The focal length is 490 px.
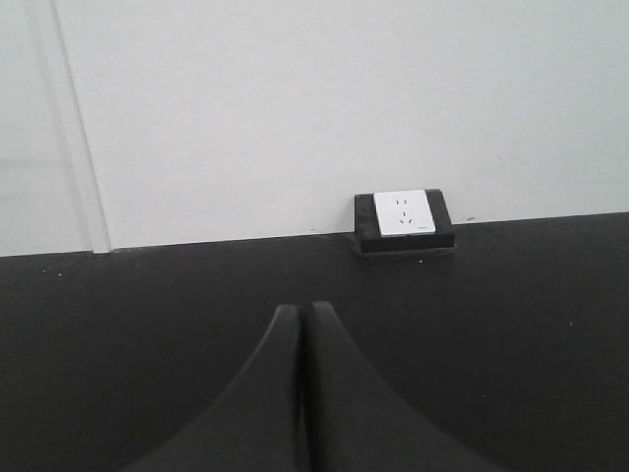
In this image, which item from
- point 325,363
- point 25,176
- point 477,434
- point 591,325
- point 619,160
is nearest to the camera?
point 325,363

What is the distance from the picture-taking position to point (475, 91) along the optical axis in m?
0.754

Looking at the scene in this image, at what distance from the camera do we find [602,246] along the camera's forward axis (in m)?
0.736

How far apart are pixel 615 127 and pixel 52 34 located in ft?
2.910

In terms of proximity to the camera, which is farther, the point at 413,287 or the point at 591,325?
the point at 413,287

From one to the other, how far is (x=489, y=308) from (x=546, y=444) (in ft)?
0.683

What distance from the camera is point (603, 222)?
81.8 centimetres

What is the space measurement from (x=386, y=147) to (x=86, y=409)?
1.826 ft

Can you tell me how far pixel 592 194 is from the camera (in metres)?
0.841

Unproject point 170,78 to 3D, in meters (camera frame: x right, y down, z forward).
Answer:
(-0.219, -0.240, 0.720)

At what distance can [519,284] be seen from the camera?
64.8cm

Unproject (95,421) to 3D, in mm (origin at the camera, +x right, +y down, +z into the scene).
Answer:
(-207, 175, 461)

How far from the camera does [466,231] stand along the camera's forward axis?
2.668 ft

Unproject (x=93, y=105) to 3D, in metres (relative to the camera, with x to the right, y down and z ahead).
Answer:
(-0.340, -0.202, 0.729)

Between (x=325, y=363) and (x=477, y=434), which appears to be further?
(x=477, y=434)

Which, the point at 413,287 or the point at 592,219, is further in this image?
the point at 592,219

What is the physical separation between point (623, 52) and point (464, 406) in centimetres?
62.6

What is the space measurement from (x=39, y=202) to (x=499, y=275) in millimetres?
724

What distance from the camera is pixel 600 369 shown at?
48.9 cm

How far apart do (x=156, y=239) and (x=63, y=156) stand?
19.6 centimetres

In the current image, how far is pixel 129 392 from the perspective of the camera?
1.625 ft

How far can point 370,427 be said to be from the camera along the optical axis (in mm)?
68

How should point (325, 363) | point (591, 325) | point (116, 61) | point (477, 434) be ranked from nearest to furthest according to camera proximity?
1. point (325, 363)
2. point (477, 434)
3. point (591, 325)
4. point (116, 61)
